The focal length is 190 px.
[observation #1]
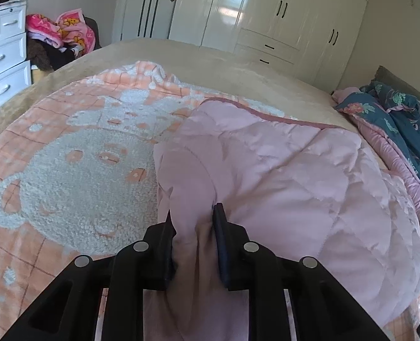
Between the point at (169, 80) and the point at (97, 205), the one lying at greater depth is the point at (169, 80).
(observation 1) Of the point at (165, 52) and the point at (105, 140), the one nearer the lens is the point at (105, 140).
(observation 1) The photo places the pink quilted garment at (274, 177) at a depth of 6.2 in.
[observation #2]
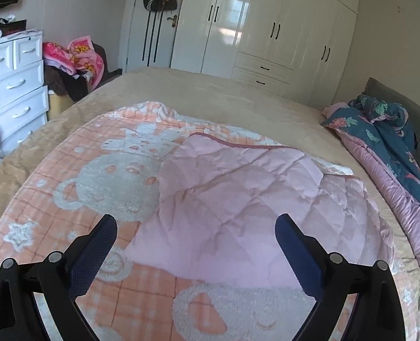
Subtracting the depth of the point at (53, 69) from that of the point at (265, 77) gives 54.9 in.
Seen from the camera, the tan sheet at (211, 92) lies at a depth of 40.7 in.
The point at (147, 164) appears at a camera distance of 16.8 in.
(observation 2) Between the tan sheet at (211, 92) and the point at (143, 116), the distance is 23.2 in.
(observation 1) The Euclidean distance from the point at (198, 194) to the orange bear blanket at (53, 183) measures 7.1 in.
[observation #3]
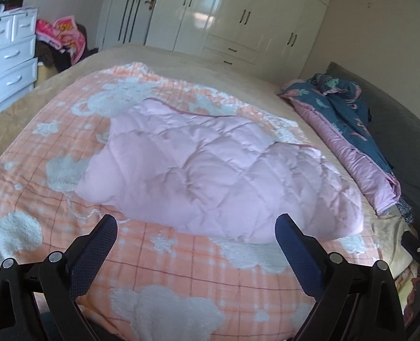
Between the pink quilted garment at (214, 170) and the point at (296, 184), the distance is 6.6 in.
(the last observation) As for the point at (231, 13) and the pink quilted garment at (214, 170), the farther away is the point at (231, 13).
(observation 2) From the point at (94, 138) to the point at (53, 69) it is 43.7 in.
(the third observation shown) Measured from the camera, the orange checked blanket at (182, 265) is 9.8 in away.
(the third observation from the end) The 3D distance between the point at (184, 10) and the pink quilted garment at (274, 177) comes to 93.0 in.
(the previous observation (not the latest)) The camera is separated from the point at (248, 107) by 38.3 in.
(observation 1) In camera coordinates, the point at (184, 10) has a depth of 64.7 in.
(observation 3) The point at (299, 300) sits 10.1 in from the camera.
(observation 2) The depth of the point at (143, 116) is 22.0 in.
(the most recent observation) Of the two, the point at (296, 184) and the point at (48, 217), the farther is the point at (296, 184).
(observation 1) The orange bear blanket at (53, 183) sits 6.8 in from the camera.
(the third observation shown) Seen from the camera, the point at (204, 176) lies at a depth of 10.1 in.
